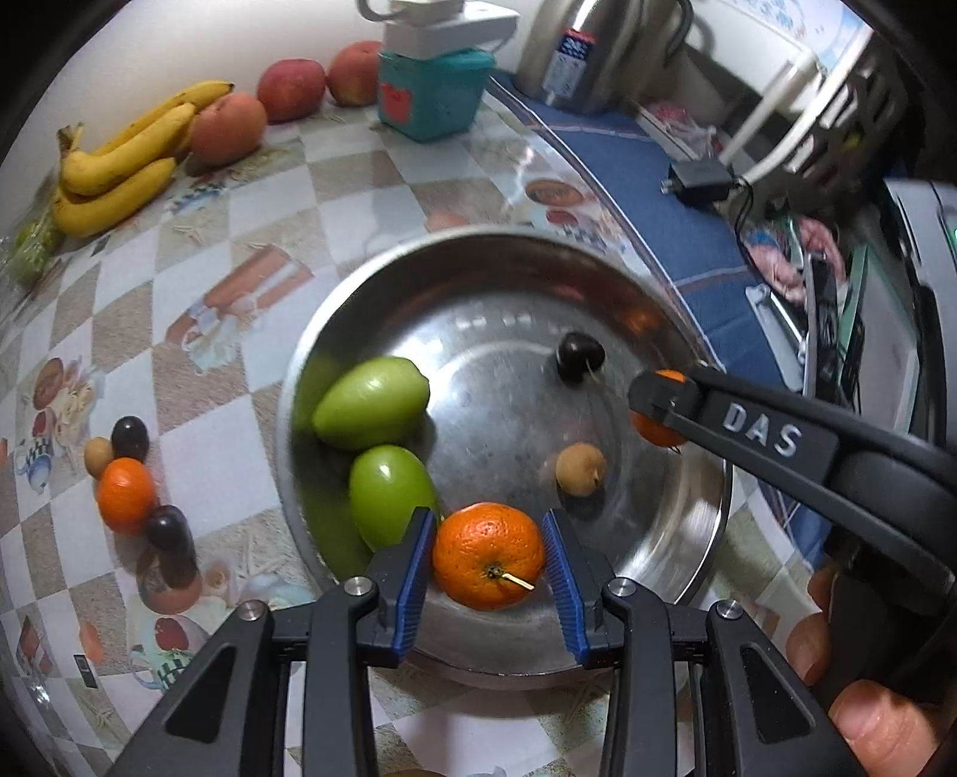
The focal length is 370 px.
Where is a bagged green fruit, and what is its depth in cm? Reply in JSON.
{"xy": [377, 403], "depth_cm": 14.6}
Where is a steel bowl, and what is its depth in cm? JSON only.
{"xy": [479, 306], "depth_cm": 20.6}
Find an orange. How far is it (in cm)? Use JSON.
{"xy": [483, 541], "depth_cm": 10.3}
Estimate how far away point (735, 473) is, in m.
0.216
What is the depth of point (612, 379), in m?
0.213
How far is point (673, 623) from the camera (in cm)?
6.5
